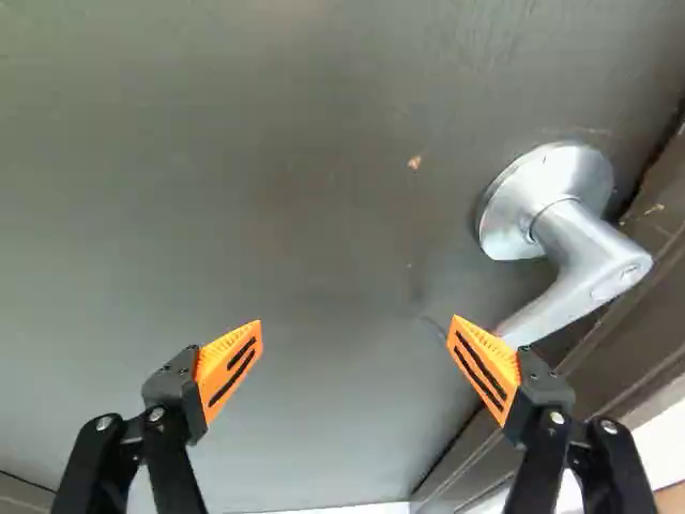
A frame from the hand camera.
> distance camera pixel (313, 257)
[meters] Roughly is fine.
Somewhere near 0.19 meters.
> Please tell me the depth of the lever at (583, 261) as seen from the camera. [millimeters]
Its depth is about 125 millimeters.
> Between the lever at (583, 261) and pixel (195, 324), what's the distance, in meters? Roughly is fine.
Roughly 0.28 meters in a straight line.
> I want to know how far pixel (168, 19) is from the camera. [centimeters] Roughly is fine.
It's about 11 centimeters away.
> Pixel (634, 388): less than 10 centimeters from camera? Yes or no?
No
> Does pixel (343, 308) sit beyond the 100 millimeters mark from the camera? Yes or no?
Yes
